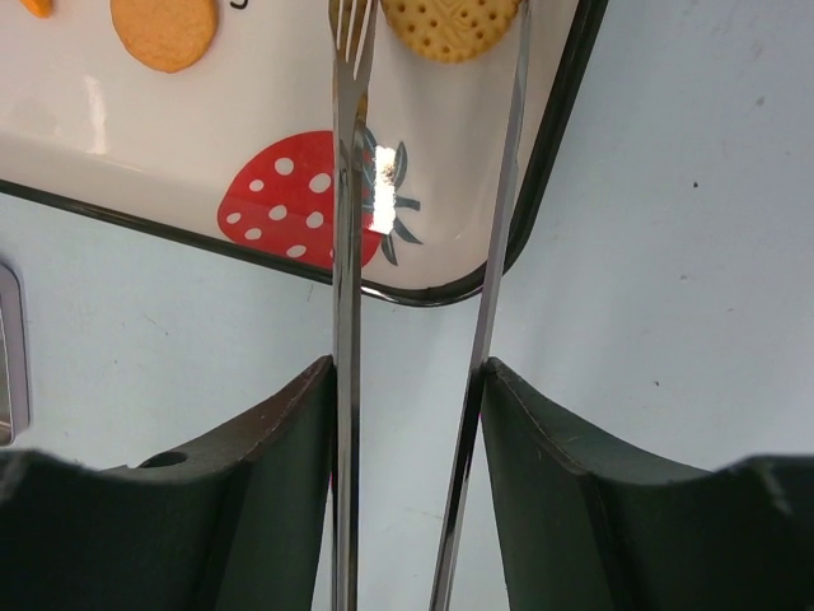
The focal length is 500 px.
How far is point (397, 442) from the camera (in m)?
0.257
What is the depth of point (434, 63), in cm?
18.2
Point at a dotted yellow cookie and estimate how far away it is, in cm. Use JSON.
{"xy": [445, 31], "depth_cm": 16.9}
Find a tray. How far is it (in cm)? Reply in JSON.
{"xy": [210, 155], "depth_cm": 21.0}
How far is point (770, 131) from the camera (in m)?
0.176
